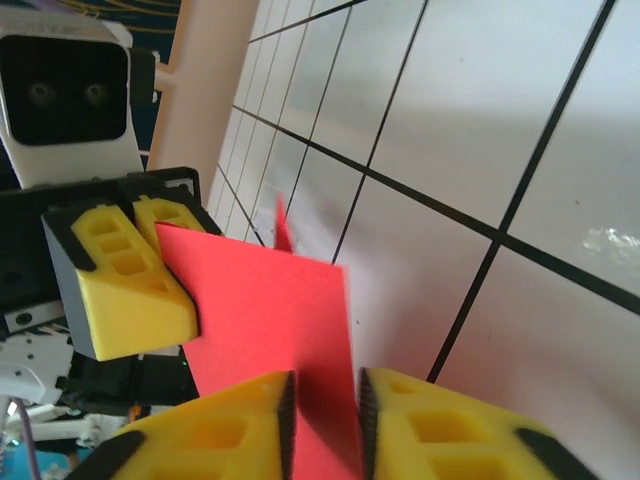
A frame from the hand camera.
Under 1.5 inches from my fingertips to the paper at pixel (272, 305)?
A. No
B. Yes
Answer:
B
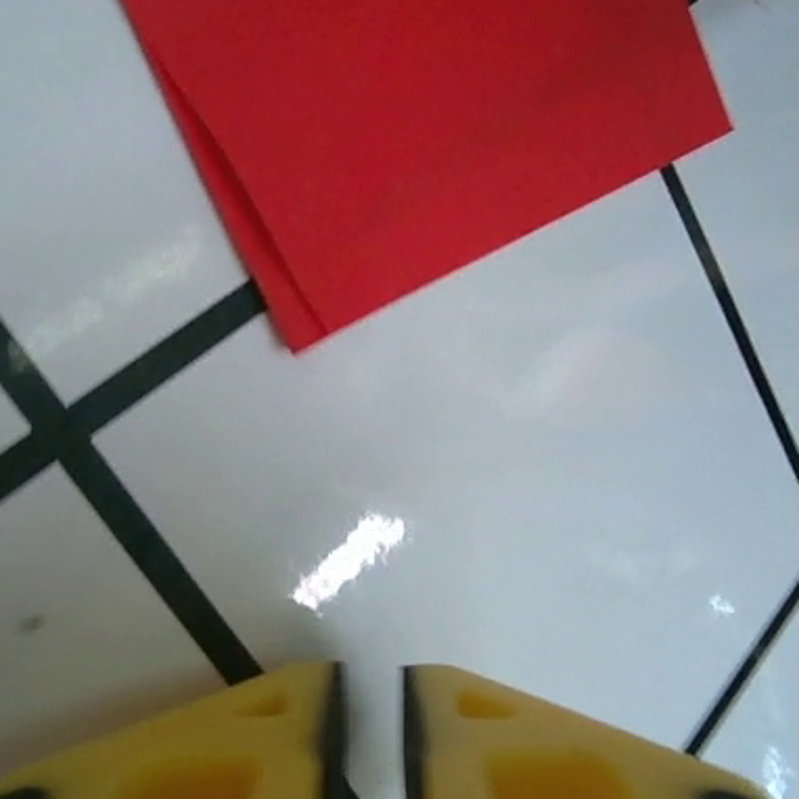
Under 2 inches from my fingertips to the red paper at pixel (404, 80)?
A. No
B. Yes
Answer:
A
